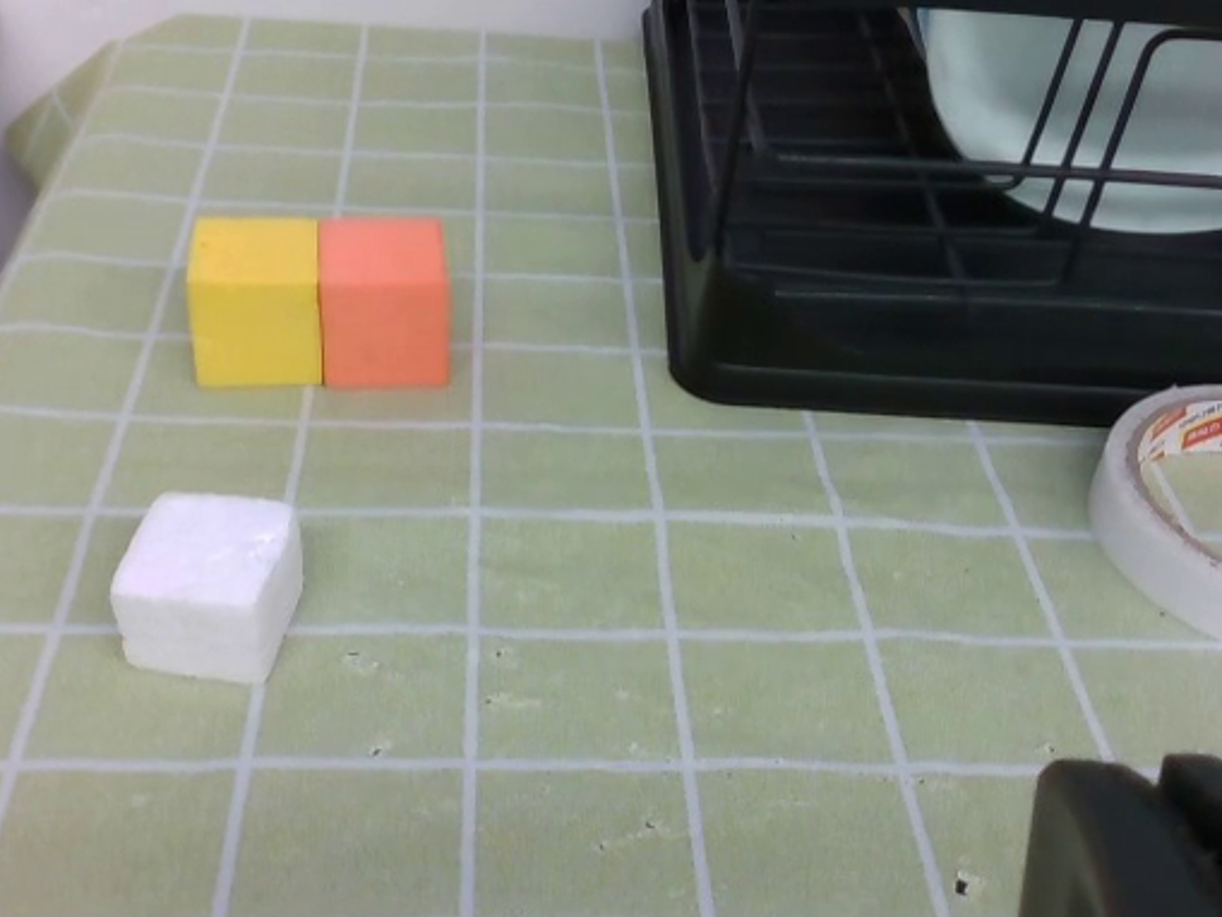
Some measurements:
Q: how far is it the small white block at (207, 584) to the yellow block at (255, 301)
Measure in cm. Leave out the unit.
A: 11.5
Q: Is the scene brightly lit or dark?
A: Brightly lit
Q: distance camera the small white block at (207, 584)
Measure in cm. Leave out the unit.
A: 33.1
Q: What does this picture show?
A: A table covered with a green and white checked cloth holds yellow, orange and white blocks, a roll of tape, and a black rack with a pale dish in it.
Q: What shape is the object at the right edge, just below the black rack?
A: It is ring-shaped, like a roll with a hole in the middle.
